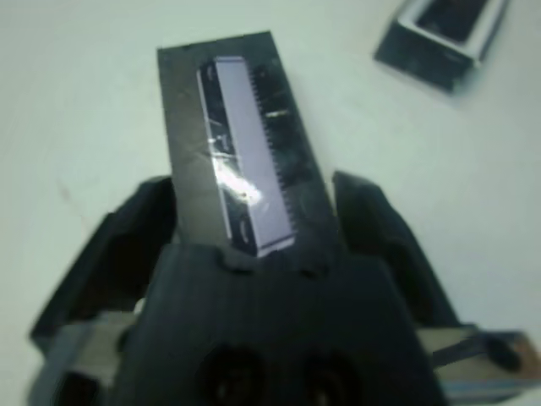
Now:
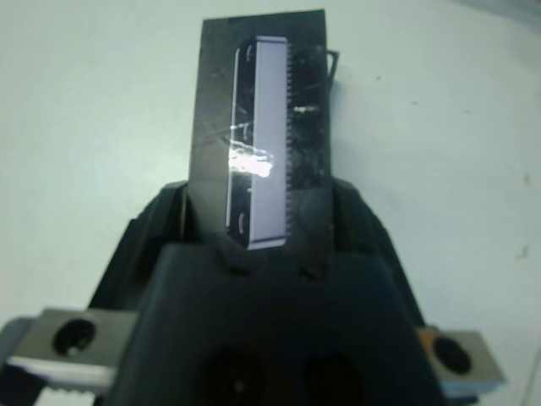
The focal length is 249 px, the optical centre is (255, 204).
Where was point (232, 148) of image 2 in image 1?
moved
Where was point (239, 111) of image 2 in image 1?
moved
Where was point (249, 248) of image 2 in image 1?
moved
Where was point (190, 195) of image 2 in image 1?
moved
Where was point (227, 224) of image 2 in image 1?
moved
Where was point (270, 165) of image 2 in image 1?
moved
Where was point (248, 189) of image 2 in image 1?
moved
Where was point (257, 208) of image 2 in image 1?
moved
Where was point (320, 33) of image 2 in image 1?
moved
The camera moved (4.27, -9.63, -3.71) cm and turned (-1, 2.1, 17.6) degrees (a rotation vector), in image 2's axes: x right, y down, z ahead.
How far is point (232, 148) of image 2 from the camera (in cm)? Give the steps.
Match in image 1: it moved, so can't triangulate
Depth ≈ 9.5 cm
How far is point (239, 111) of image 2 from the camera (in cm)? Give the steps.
Match in image 1: it moved, so can't triangulate
Depth ≈ 9.8 cm
